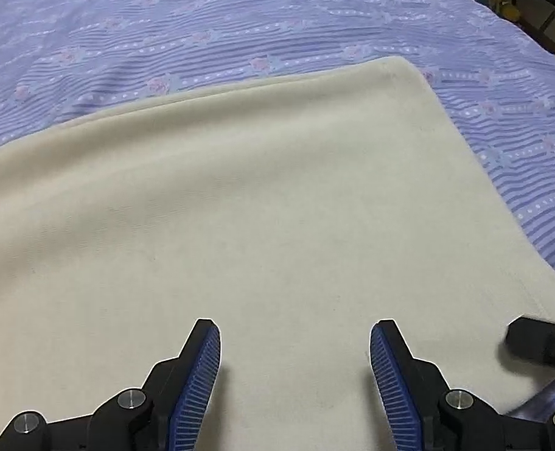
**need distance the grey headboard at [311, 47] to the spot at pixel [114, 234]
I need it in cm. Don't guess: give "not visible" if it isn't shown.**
not visible

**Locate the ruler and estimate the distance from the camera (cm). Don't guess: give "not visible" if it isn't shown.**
not visible

